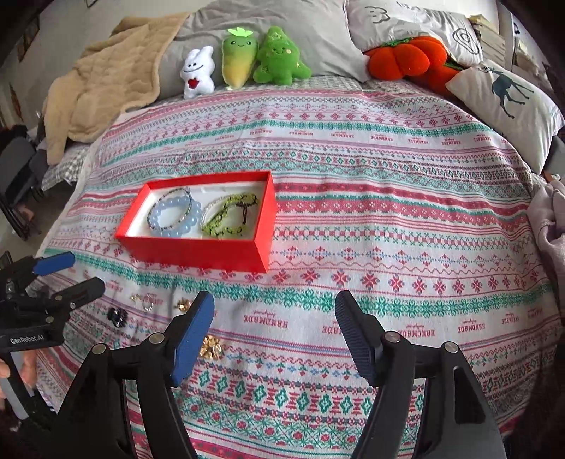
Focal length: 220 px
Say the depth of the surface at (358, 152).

That's 317 mm.

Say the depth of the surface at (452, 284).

That's 175 mm.

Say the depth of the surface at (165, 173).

That's 327 mm.

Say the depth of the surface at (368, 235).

That's 221 mm.

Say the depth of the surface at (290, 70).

That's 492 mm.

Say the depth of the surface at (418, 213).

That's 228 mm.

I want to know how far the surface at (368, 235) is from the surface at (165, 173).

Approximately 328 mm.

